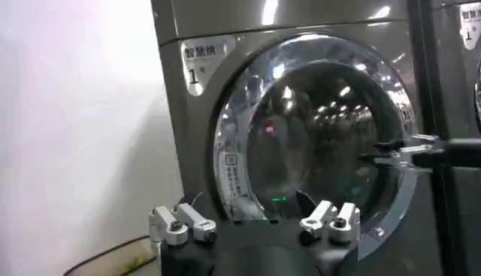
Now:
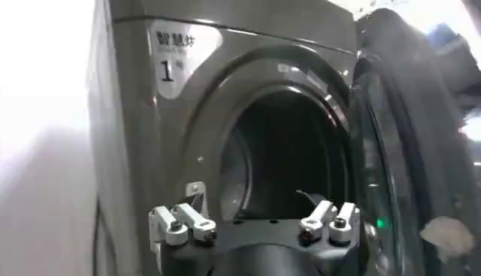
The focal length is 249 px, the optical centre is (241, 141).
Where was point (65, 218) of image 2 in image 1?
[165, 176]
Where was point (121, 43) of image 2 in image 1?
[164, 60]
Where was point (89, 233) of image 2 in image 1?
[182, 187]
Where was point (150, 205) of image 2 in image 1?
[189, 169]
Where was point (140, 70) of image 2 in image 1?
[177, 78]
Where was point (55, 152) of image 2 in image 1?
[155, 128]
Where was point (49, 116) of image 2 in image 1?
[149, 102]
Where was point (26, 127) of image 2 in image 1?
[136, 111]
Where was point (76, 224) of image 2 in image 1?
[172, 180]
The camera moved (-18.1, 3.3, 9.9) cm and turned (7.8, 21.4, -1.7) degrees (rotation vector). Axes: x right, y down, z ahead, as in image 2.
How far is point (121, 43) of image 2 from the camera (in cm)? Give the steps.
Same point in image 1: (164, 60)
Lens distortion: small
Without the rotation = (164, 60) rotated by (-7.8, -21.4, 1.7) degrees = (51, 79)
Shift in x = 51 − 121 = -70 px
Pixels from centre = 51 − 241 = -190 px
Depth = (focal length × move right − pixels from centre × move ahead) / shift = (249 × (-18.1) − (-190) × 9.9) / (-70) = (-4506.9 − (-1881)) / (-70) = -2625.9 / (-70) = 37.5 cm
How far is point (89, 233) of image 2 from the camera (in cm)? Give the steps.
Same point in image 1: (182, 187)
Lens distortion: small
Without the rotation = (182, 187) rotated by (-7.8, -21.4, 1.7) degrees = (61, 232)
Shift in x = 61 − 89 = -28 px
Pixels from centre = 61 − 241 = -180 px
Depth = (focal length × move right − pixels from centre × move ahead) / shift = (249 × (-18.1) − (-180) × 9.9) / (-28) = (-4506.9 − (-1782)) / (-28) = -2724.9 / (-28) = 97.3 cm
